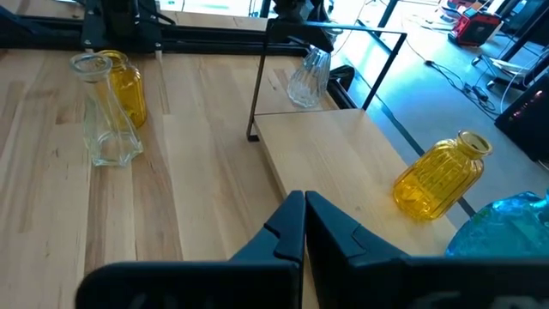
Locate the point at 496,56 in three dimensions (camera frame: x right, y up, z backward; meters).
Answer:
(2.718, 1.241, -3.448)

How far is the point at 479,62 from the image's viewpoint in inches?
128.00

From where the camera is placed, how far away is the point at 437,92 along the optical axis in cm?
258.7

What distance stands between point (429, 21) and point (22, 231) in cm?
466.2

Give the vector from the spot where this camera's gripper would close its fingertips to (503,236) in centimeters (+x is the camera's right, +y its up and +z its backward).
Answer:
(19.2, -5.5, -14.0)

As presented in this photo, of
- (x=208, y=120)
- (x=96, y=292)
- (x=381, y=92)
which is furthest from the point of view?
(x=381, y=92)

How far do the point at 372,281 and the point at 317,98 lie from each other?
1.574 ft

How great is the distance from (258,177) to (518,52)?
4.168 metres

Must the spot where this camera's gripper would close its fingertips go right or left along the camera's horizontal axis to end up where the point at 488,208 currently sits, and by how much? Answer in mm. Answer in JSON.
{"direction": "right", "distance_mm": 189}

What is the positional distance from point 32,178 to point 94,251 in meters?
0.120

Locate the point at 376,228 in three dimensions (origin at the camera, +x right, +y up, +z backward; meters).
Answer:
(0.111, -0.084, -0.317)

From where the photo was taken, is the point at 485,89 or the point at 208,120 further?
the point at 485,89

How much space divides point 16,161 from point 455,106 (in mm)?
2898

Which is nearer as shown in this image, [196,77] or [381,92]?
[196,77]

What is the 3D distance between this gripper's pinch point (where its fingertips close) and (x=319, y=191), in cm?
23.0

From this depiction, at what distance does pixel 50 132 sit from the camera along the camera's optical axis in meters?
0.353

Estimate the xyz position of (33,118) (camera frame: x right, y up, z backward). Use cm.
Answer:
(-32.2, 4.9, -36.2)

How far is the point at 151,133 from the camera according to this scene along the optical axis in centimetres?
39.1

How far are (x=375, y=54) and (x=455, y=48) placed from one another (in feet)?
4.682

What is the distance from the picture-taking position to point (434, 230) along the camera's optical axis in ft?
1.097

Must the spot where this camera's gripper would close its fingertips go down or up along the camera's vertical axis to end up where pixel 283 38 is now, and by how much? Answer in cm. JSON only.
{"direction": "up", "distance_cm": 16.5}

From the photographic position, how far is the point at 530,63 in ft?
10.029

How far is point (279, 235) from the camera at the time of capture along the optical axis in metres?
0.068

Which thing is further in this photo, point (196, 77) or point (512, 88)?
point (512, 88)

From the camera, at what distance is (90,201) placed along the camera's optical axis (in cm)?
30.7

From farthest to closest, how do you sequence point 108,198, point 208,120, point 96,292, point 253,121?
point 208,120
point 253,121
point 108,198
point 96,292

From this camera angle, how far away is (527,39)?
3040mm
